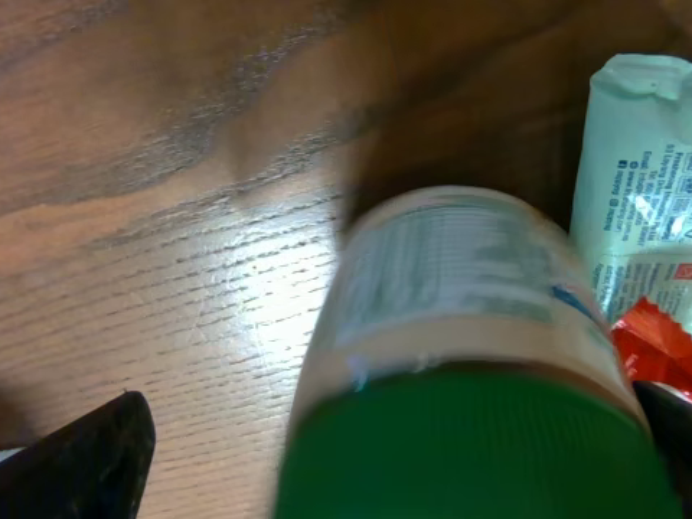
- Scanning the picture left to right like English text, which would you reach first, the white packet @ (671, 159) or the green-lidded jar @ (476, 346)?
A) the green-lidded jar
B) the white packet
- A
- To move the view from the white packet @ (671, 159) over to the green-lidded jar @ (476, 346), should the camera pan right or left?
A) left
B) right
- A
